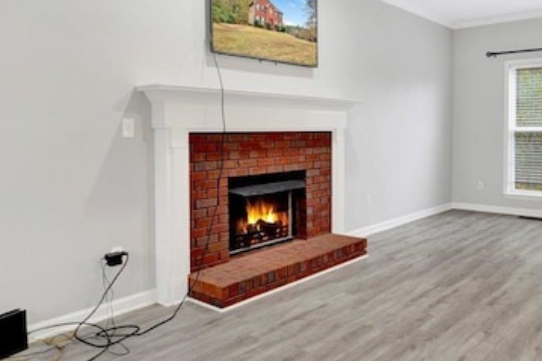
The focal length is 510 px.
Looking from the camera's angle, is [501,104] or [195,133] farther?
[501,104]

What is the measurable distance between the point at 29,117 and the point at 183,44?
1213mm

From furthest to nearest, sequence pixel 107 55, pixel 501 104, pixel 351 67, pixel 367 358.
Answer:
1. pixel 501 104
2. pixel 351 67
3. pixel 107 55
4. pixel 367 358

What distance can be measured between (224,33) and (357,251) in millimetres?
2194

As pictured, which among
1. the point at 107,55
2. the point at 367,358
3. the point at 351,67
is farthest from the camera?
the point at 351,67

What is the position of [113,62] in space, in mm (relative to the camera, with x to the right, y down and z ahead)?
(-980, -742, 3423)

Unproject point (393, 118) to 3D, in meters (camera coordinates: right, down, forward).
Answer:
(1.48, -0.74, 6.09)

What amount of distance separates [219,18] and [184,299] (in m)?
2.09

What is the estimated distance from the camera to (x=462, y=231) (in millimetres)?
5783

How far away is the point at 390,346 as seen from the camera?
276 cm

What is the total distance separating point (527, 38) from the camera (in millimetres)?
6588

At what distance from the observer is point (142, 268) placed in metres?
3.63

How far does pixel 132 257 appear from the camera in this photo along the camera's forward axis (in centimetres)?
357

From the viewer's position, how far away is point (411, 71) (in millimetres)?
6377

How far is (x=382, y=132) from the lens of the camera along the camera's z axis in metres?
5.92

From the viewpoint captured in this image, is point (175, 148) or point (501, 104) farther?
point (501, 104)

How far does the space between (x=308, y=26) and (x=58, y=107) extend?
245cm

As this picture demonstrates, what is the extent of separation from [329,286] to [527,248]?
7.73 feet

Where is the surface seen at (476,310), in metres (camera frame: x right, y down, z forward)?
(1.36, 0.86, 3.25)

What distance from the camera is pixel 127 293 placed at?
3.55 meters

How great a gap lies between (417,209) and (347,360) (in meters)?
4.34

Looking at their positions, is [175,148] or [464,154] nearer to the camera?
[175,148]

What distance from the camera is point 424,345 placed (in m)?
2.75
